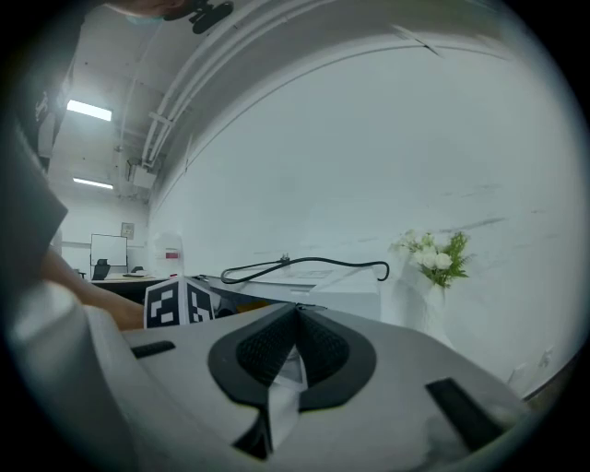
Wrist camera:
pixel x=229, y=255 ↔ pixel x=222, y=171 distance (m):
0.668
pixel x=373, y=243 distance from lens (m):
0.430
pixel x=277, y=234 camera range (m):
0.634
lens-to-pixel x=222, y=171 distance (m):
0.969
